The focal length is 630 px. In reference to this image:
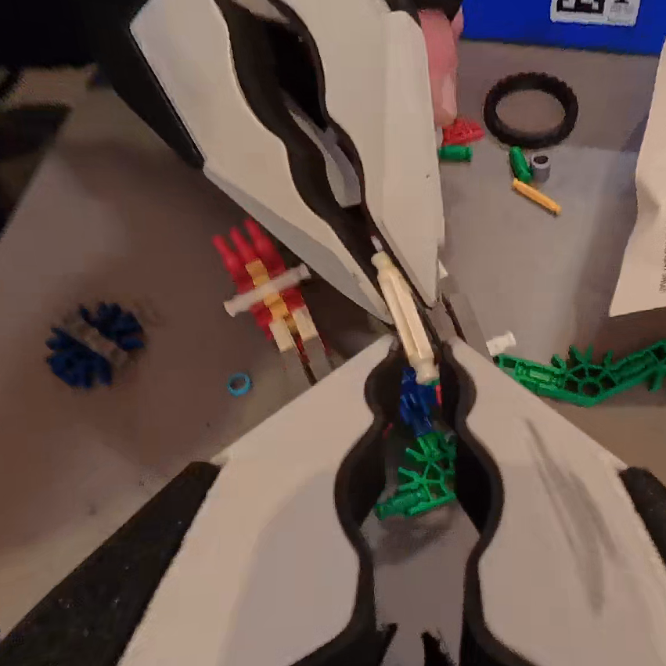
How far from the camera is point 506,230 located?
275mm

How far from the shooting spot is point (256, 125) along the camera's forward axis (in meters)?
0.168

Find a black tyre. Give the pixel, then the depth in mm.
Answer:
(530, 108), 311 mm

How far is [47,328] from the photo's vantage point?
11.61 inches

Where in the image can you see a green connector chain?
(635, 369)

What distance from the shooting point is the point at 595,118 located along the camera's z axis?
30.0 cm

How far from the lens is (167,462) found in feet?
0.815

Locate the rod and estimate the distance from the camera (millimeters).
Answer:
(405,311), 153 millimeters

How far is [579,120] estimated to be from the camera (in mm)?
301

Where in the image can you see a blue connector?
[415,405]

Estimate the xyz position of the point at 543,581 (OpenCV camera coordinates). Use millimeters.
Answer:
(26, 31, 71)

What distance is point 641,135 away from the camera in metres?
0.290

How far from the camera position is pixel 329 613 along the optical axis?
0.070m
